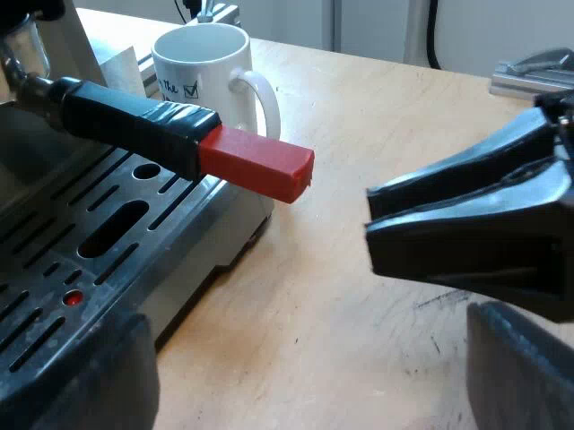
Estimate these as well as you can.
The spot at pixel (441, 359) is it farther from camera than the spot at pixel (537, 29)? (Y/N)
N
how far is the spot at pixel (184, 245) from the spot at pixel (199, 394) in real life
[cm] No need to be exact.
9
Camera distance of the spot at pixel (184, 245)? [cm] No need to be exact.
33
